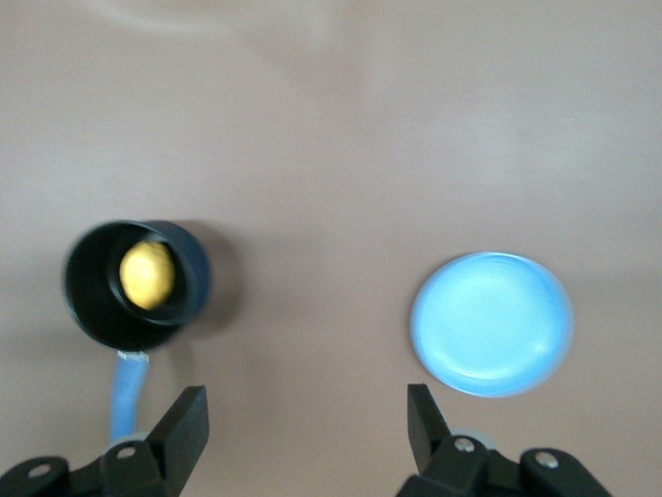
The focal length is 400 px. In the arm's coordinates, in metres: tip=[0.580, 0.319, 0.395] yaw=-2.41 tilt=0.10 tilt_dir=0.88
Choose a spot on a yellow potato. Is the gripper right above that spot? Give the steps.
Yellow potato: pixel (146, 266)
Going straight down, the gripper lands at: (352, 255)
Gap right in the picture ≈ -0.267 m
Gap up in the picture ≈ -0.007 m
Picture right, in the arm's axes = (cos(yaw), sin(yaw)) = (cos(-2.41), sin(-2.41)) = (-0.744, -0.668)
Picture up, in the arm's axes = (-sin(yaw), cos(yaw)) = (0.668, -0.744)
Move = gap right × picture right + gap up × picture up = -0.267 × (-0.744, -0.668) + (-0.007) × (0.668, -0.744) = (0.194, 0.184) m
New position = tip + move = (0.580, 0.319) + (0.194, 0.184) = (0.774, 0.503) m
Distance to move = √(0.194² + 0.184²) = 0.267 m
Lined up (within 0.02 m)? 0.267 ≥ 0.02, so no
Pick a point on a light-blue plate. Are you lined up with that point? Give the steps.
Light-blue plate: pixel (492, 313)
Going straight down, the gripper lands at: (352, 255)
Gap right in the picture ≈ 0.191 m
Gap up in the picture ≈ -0.078 m
Picture right, in the arm's axes = (cos(yaw), sin(yaw)) = (cos(-2.41), sin(-2.41)) = (-0.744, -0.668)
Picture up, in the arm's axes = (-sin(yaw), cos(yaw)) = (0.668, -0.744)
Move = gap right × picture right + gap up × picture up = 0.191 × (-0.744, -0.668) + (-0.078) × (0.668, -0.744) = (-0.194, -0.070) m
New position = tip + move = (0.580, 0.319) + (-0.194, -0.070) = (0.386, 0.249) m
Distance to move = √((-0.194)² + (-0.070)²) = 0.206 m
Lined up (within 0.02 m)? 0.206 ≥ 0.02, so no
